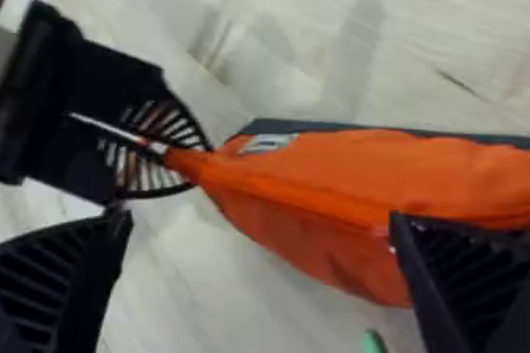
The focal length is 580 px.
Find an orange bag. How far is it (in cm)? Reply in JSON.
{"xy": [306, 194], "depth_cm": 26.0}
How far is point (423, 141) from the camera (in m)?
0.276
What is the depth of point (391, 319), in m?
0.316
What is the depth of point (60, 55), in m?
0.326
